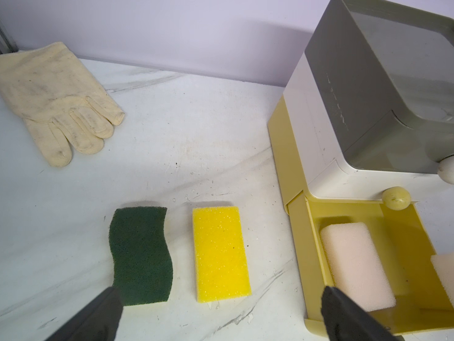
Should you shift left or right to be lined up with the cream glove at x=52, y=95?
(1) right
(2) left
2
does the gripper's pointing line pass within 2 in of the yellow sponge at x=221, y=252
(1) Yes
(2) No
2
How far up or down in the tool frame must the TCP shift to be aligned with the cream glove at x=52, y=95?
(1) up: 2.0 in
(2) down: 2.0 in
1
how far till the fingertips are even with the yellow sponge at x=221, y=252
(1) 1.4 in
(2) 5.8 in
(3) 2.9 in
2
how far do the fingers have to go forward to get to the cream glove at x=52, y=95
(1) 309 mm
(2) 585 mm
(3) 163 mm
1
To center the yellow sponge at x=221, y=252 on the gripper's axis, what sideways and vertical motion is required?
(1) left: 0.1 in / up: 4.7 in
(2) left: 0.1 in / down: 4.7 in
2
